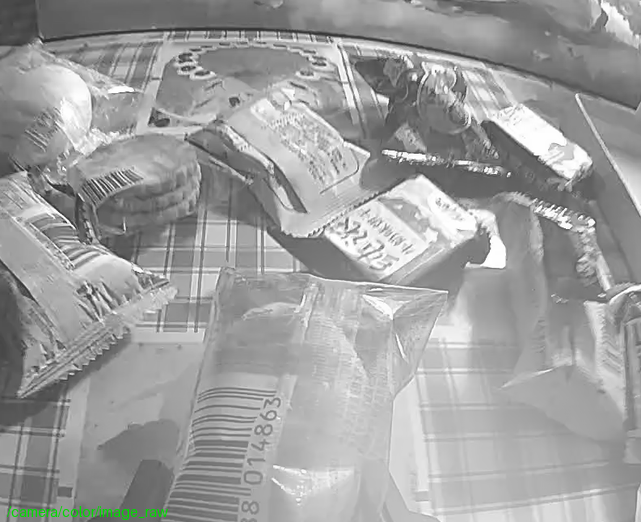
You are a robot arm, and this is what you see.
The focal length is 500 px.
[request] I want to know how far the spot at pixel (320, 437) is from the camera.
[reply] About 3.8 inches from the camera.
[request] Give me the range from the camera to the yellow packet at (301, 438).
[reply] 3.7 inches.
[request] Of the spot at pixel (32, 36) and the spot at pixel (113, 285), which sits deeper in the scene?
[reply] The spot at pixel (32, 36), it's more distant.
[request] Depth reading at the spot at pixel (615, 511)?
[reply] Its depth is about 6.0 inches.
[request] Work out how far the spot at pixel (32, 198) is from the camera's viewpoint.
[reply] The depth is 6.6 inches.
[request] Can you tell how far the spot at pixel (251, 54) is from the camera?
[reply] Roughly 12.6 inches.
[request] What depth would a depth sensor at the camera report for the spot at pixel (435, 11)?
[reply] I'd say 13.8 inches.
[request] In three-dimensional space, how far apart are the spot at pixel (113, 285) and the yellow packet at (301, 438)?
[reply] I'd say 3.8 inches.
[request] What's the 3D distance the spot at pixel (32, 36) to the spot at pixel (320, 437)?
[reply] Roughly 16.0 inches.
